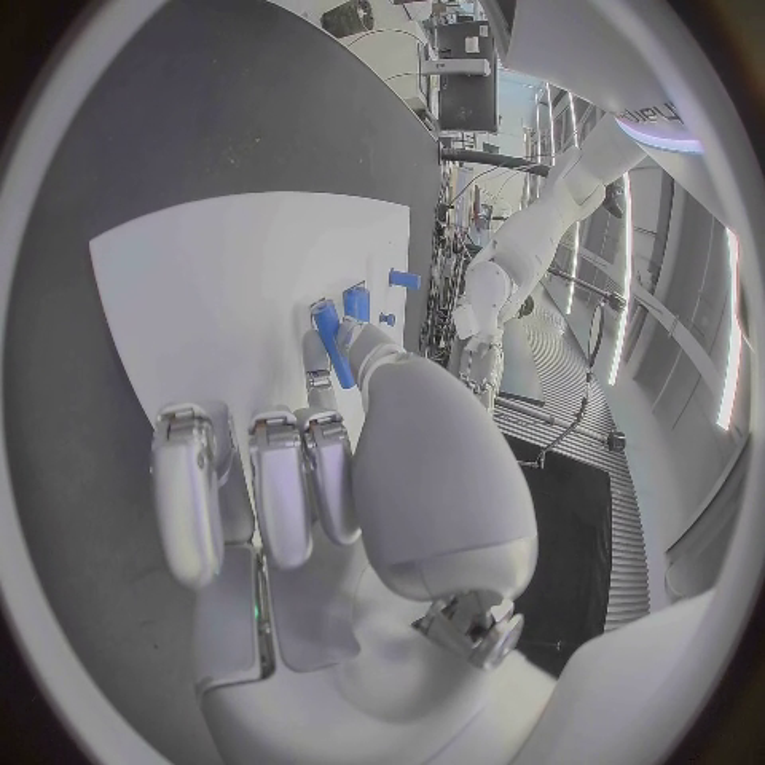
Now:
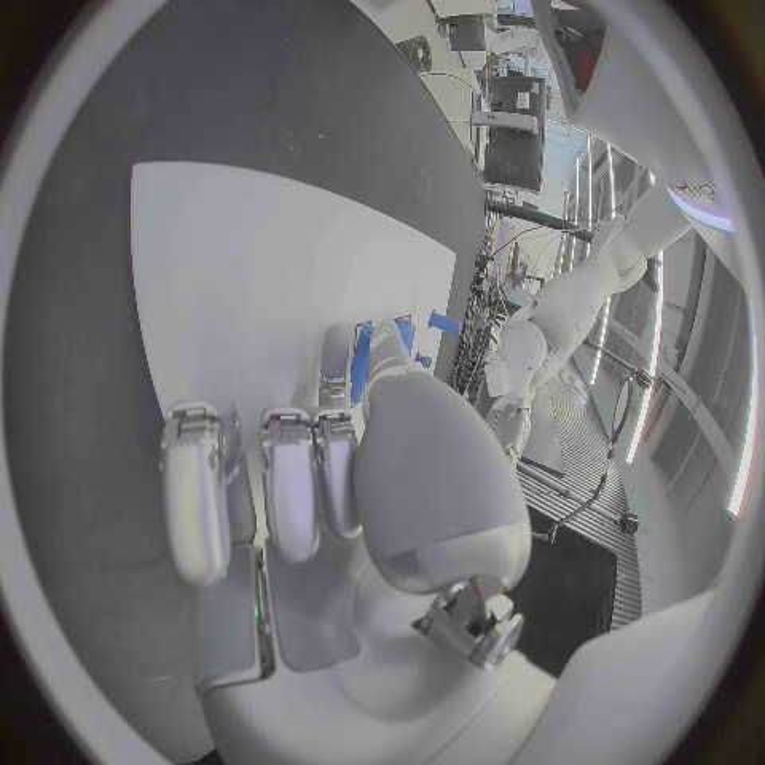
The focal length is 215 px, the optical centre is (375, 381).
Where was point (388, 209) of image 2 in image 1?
[333, 187]
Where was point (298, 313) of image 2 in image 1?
[262, 305]
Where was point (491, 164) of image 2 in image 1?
[445, 112]
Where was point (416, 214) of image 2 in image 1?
[363, 183]
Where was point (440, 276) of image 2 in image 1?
[396, 235]
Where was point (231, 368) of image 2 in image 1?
[213, 369]
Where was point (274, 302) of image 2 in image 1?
[240, 302]
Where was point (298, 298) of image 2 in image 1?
[260, 293]
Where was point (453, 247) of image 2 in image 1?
[406, 203]
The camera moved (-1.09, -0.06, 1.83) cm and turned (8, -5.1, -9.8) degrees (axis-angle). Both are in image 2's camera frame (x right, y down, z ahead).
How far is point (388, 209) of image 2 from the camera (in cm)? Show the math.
Match in image 1: (333, 187)
Lens distortion: too large to triangulate
Depth by eye ~ 15.3 cm
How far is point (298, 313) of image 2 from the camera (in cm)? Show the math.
Match in image 1: (262, 305)
Lens distortion: too large to triangulate
Depth by eye ~ 11.4 cm
